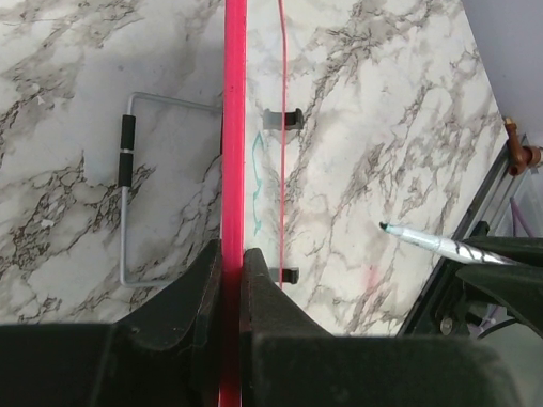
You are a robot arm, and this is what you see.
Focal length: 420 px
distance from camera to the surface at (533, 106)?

Somewhere near 28.8 in.

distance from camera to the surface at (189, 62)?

Somewhere near 14.1 in.

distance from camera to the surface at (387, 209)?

Somewhere near 21.2 in.

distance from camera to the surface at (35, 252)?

Somewhere near 11.1 in.

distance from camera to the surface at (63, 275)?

Somewhere near 11.6 in.

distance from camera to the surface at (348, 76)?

Somewhere near 19.2 in.

